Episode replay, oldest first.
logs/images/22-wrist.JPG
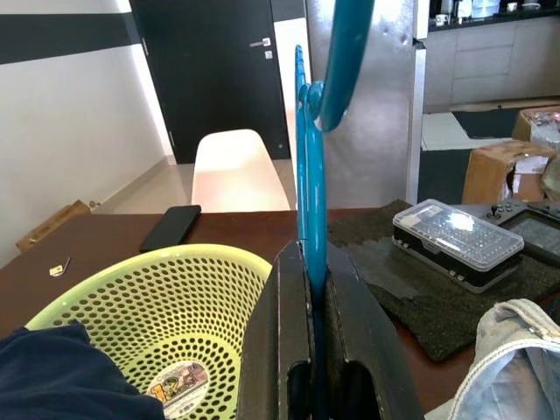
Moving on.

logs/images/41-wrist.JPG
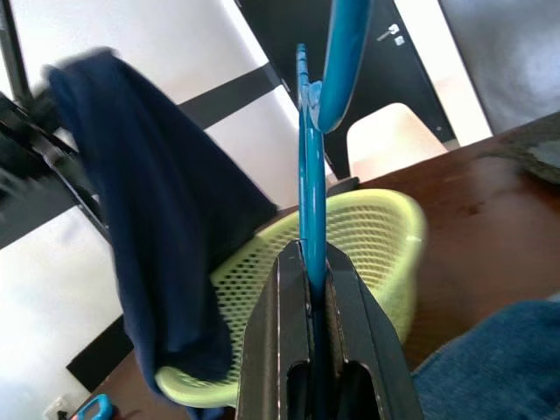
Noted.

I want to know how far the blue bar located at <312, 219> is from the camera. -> 82 millimeters
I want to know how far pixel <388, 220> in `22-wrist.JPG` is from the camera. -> 597 millimeters
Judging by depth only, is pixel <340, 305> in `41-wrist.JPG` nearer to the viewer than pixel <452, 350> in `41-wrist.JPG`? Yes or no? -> yes
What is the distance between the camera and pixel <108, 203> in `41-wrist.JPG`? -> 315 millimeters
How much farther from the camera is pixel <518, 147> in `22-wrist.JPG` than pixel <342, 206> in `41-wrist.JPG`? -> 1119 millimeters
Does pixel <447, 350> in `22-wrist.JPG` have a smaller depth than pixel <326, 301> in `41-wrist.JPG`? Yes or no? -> no
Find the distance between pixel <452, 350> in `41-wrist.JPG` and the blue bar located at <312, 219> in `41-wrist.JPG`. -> 181 millimeters
